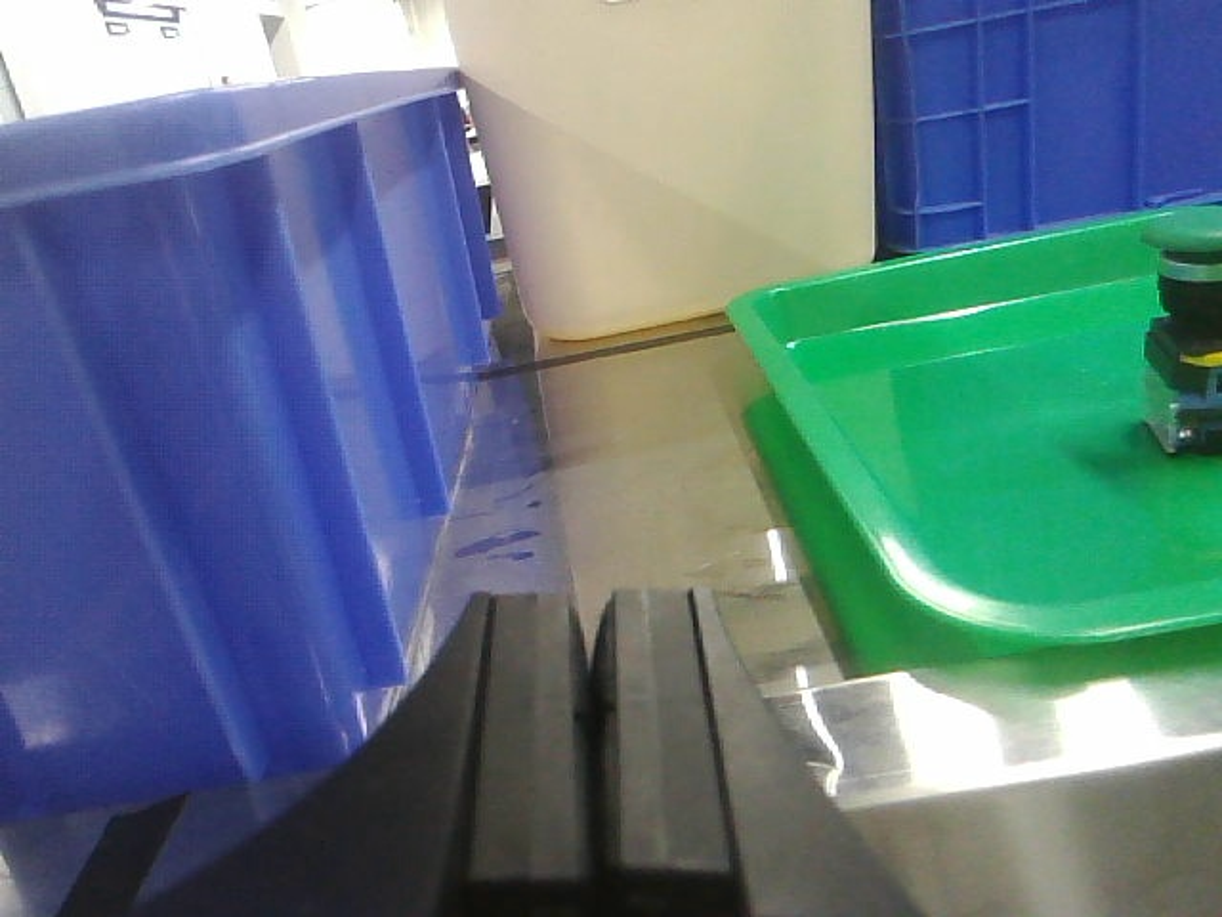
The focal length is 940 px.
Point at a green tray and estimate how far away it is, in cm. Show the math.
Position in the image: (986, 505)
Edge pixels: (781, 494), (1143, 425)
Span in pixels = sqrt((1143 - 781)^2 + (494 - 425)^2) = 369 px
Actual span ≈ 12.8 cm
Distance from the camera = focal length * actual span / span in pixels = 940 * 12.8 / 369 = 32.6 cm
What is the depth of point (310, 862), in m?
0.067
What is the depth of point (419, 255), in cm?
40.4
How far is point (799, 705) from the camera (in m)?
0.211
